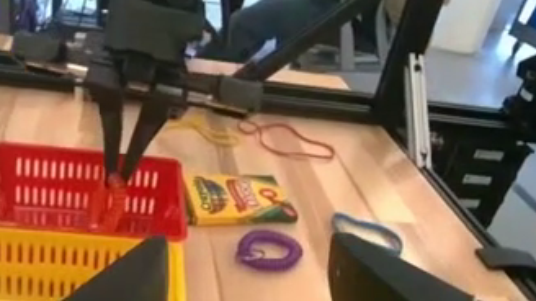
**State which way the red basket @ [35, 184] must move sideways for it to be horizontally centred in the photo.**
right

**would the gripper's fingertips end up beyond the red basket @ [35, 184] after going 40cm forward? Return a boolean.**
true

